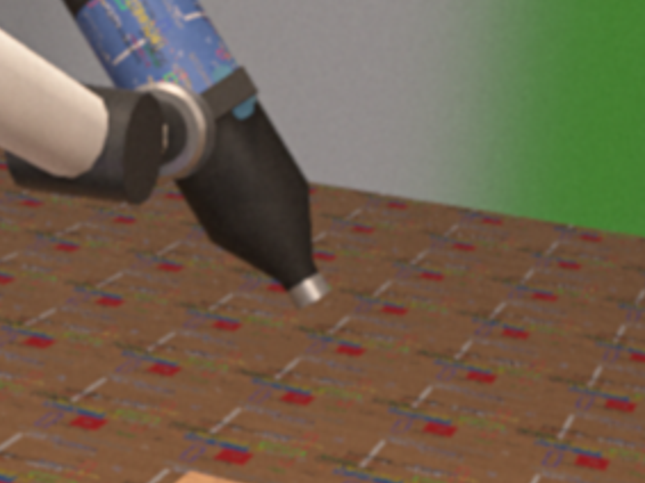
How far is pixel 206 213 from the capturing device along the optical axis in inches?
40.25

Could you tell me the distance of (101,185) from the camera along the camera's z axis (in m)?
0.794

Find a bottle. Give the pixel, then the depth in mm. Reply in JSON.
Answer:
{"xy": [183, 46], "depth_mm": 1011}

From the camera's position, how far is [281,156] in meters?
1.026

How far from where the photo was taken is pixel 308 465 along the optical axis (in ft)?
9.677
